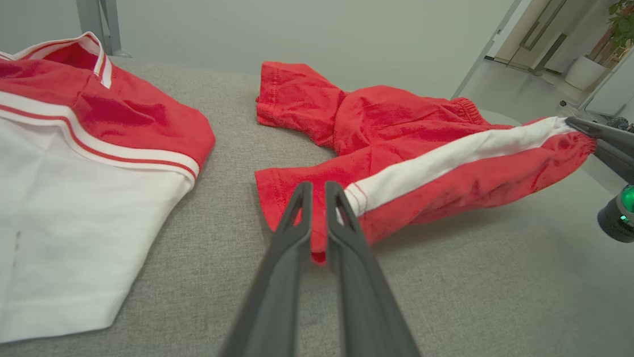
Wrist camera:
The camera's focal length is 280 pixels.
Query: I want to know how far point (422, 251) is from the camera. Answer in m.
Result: 0.225
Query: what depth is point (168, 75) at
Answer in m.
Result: 0.313
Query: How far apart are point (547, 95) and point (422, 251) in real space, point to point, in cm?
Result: 349.9
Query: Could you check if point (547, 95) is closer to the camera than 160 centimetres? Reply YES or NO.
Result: NO
